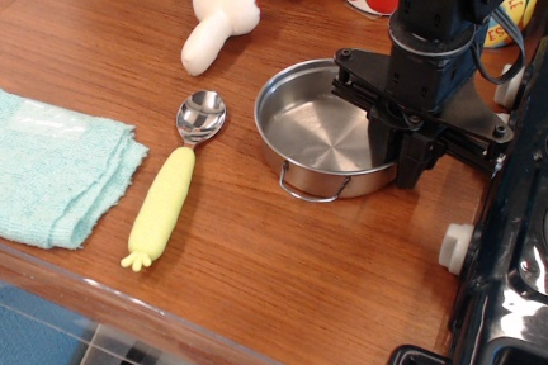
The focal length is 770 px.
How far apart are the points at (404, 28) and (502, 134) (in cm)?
7.3
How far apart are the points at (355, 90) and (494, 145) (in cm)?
8.2
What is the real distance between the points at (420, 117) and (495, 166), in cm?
4.7
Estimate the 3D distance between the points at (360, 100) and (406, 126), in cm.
3.0
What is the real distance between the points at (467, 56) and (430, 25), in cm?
4.4
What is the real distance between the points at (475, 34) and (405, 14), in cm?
4.3
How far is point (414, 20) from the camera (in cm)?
35.9
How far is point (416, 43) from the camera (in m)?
0.36
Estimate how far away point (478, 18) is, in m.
0.35
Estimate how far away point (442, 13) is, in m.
0.34
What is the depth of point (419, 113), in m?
0.39
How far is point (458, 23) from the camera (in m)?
0.35
